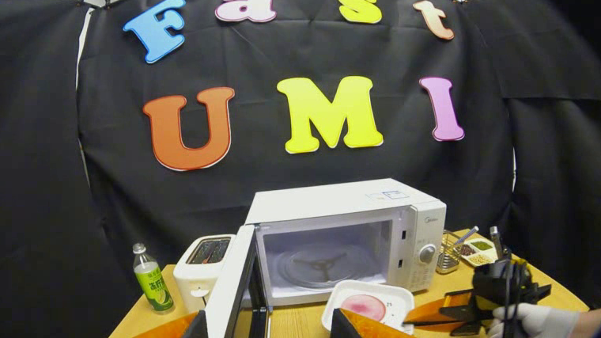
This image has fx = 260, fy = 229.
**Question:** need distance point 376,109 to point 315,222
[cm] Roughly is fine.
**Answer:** 60 centimetres

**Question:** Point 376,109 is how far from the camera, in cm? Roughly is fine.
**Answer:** 86 centimetres

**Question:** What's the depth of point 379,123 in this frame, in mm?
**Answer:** 862 millimetres

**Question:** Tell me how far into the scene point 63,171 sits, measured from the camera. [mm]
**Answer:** 535 millimetres

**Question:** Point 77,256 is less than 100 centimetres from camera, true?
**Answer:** Yes

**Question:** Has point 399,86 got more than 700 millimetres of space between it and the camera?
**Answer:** Yes

